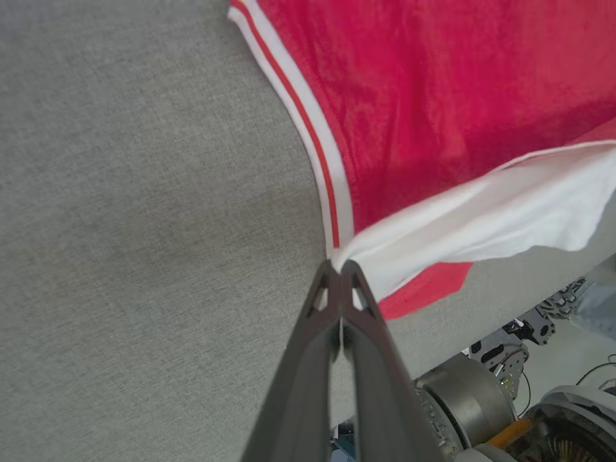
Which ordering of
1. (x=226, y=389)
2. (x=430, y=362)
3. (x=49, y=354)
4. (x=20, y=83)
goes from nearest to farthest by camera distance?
(x=20, y=83) → (x=49, y=354) → (x=226, y=389) → (x=430, y=362)

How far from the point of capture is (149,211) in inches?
6.29

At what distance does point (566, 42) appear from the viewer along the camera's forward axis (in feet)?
0.639

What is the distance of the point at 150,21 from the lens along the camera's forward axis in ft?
0.472

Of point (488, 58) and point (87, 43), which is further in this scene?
point (488, 58)

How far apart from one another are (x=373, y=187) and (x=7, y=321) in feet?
0.629

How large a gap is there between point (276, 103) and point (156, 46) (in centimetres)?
5.5

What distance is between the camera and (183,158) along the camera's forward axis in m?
0.158

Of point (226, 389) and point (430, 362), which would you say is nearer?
point (226, 389)

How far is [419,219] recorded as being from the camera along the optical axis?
0.417 ft

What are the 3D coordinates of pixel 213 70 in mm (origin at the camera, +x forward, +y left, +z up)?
(153, 43, 74)

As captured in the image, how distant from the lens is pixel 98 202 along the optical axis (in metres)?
0.153

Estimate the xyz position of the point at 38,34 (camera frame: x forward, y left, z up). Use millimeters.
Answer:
(136, 107, 78)

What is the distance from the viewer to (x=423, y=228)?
12.8 centimetres

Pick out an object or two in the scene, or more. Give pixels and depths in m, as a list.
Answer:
- garment [482, 95]: 0.188 m

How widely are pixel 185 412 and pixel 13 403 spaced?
0.273ft

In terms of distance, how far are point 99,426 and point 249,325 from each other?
9.8 centimetres

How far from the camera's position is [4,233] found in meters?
0.147
